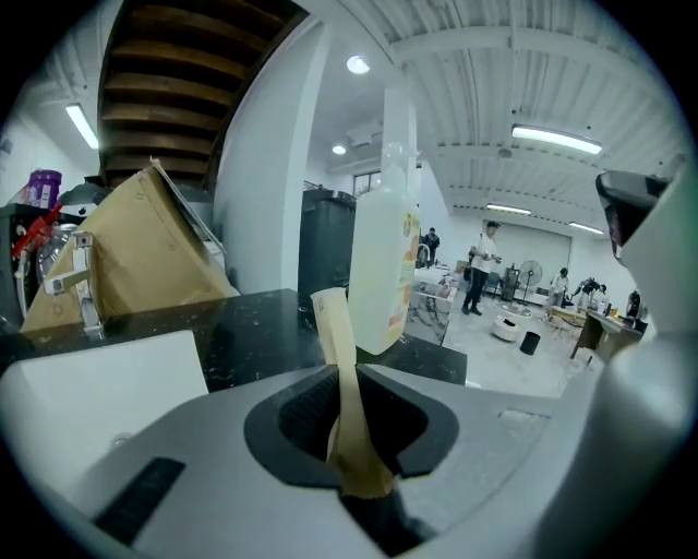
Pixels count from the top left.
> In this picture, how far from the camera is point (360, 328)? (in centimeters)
22.2
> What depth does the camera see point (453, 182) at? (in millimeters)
3426
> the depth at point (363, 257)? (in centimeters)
21.1
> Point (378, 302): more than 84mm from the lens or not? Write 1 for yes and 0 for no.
1
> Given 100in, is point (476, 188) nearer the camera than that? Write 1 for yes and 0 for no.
0
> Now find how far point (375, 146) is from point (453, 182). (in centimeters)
338.1
